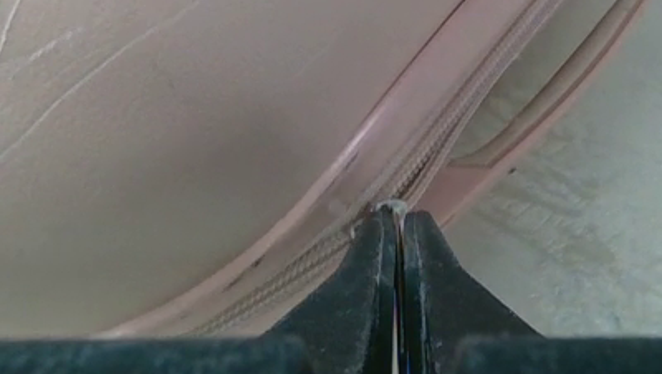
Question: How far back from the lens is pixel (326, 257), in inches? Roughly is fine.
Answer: approx. 6 in

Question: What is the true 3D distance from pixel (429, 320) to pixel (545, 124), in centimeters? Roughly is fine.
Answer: approx. 22 cm

